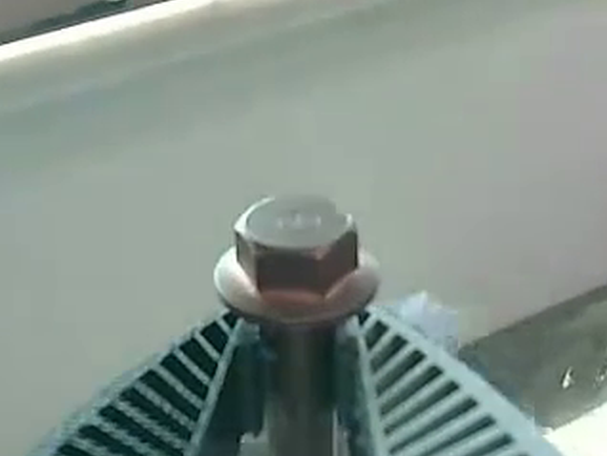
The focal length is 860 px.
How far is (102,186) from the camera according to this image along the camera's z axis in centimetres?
48.4

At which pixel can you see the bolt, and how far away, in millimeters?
(300,355), 119 millimeters

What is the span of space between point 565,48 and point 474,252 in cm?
15.3

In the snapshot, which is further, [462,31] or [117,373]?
[462,31]

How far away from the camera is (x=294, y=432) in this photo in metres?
0.12

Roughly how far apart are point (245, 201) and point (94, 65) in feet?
0.41

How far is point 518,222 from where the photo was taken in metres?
0.60

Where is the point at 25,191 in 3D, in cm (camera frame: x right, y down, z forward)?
(-15.1, -2.0, 46.9)

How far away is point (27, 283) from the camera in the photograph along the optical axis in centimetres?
48.0

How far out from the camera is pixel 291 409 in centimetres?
12.2

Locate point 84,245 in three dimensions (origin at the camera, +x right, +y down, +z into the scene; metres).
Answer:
(-0.123, 0.010, 0.487)

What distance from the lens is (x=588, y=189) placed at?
0.62m

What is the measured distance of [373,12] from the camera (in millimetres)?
522

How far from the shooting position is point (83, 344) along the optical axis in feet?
1.64

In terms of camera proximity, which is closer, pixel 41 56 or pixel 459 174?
pixel 41 56

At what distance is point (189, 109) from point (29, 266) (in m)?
0.12

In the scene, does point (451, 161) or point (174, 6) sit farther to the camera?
point (451, 161)

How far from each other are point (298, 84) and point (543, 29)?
0.18m
